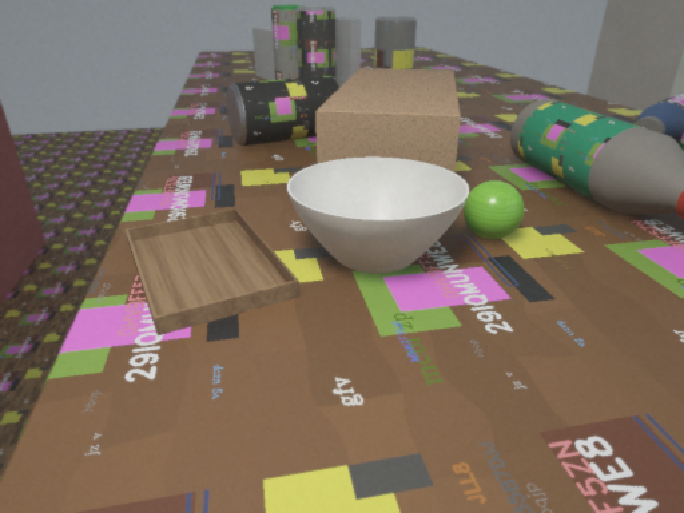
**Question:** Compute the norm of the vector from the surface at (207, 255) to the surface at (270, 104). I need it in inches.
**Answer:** 10.1

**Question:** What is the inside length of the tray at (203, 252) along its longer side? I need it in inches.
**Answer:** 4.5

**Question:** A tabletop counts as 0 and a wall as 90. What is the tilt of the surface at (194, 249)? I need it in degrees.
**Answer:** 0

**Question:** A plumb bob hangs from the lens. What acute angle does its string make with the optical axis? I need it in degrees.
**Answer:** 62

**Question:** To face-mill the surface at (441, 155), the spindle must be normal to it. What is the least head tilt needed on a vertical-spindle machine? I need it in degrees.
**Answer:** 90

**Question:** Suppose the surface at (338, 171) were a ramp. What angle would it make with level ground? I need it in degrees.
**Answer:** 70

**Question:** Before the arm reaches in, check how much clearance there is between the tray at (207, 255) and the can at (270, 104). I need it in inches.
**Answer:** 7.2

